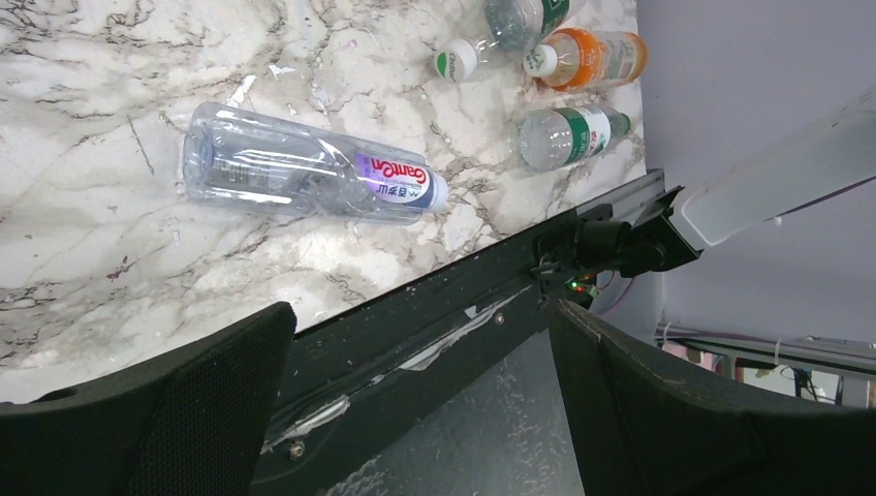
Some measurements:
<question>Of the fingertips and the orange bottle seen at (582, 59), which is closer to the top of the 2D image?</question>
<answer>the orange bottle seen at (582, 59)</answer>
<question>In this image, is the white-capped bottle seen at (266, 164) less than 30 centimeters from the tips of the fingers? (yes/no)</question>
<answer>yes</answer>
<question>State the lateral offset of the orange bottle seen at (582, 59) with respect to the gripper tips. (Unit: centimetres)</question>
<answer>right 15.5 centimeters</answer>
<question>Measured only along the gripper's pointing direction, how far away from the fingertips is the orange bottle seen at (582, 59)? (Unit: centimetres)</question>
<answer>36.5 centimeters</answer>
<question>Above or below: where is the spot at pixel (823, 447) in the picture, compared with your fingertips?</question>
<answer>below</answer>
